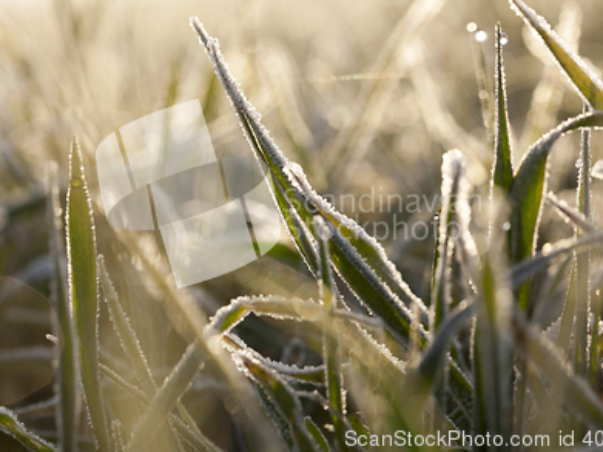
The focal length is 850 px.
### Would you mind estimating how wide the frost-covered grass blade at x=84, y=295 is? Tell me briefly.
0.5 cm, roughly.

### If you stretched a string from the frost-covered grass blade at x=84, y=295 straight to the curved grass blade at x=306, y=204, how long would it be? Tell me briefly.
Roughly 5.0 cm in a straight line.

